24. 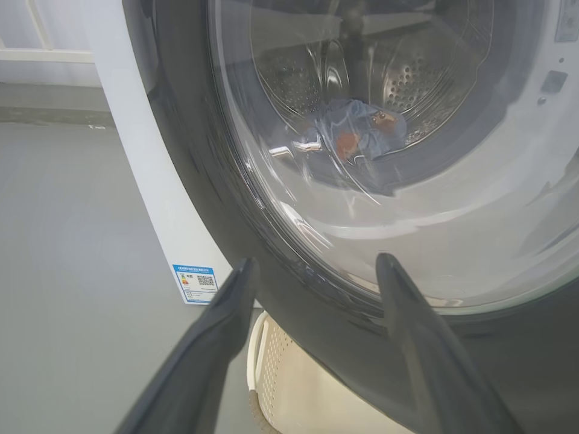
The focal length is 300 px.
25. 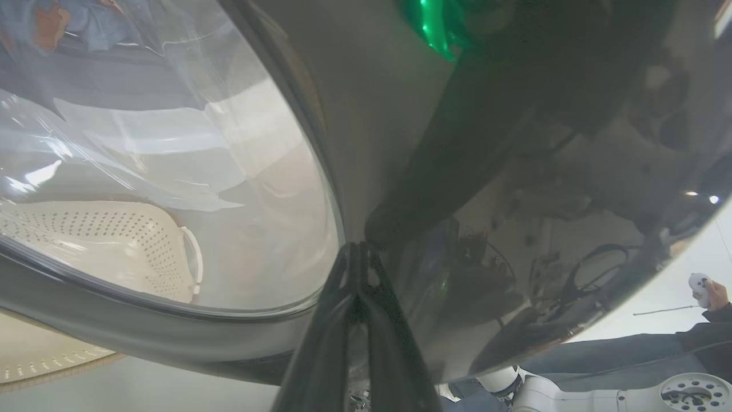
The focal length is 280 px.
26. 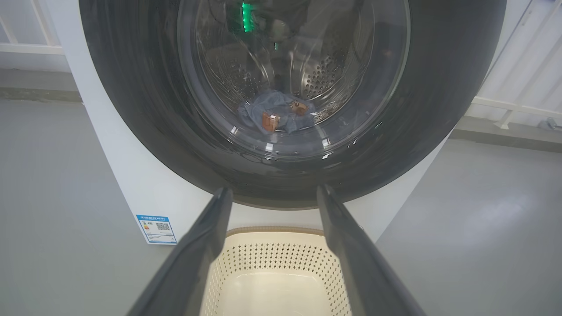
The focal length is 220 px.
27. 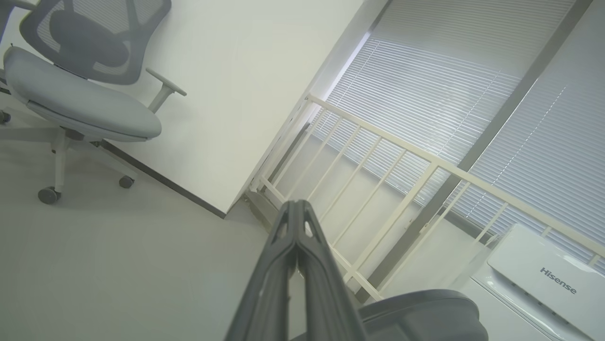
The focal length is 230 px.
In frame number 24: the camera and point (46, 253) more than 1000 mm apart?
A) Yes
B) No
B
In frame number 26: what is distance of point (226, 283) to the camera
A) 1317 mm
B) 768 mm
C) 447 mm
C
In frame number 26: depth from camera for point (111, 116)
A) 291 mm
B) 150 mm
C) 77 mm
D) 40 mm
A
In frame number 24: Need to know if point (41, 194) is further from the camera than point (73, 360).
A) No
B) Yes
B
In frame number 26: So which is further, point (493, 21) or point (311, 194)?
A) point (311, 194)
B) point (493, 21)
A
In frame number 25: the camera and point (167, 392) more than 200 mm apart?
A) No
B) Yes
B
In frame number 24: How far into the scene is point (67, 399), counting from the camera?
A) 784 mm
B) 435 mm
B
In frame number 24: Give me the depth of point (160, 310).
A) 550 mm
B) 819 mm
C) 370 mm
A
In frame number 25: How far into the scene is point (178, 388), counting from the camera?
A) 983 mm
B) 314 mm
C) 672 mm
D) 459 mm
D
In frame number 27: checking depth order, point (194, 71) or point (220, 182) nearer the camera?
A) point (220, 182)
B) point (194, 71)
B
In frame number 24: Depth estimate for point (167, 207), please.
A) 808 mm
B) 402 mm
B
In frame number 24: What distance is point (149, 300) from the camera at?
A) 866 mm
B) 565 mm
B
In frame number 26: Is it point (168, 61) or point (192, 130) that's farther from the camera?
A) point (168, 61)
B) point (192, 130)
B
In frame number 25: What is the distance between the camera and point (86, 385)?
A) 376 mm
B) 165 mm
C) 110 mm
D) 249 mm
A
